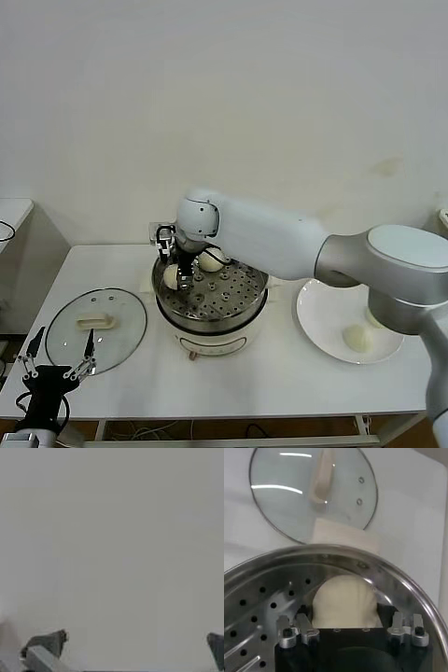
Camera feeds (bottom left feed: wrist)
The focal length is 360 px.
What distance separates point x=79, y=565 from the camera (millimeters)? 733 millimeters.
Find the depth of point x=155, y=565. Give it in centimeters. 71.4 centimeters.
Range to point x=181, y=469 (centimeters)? 69.1 centimeters.
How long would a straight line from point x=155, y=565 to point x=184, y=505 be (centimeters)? 13.0 centimeters.
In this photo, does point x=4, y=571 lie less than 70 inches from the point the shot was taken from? Yes.
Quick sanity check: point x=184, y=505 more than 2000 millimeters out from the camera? No.
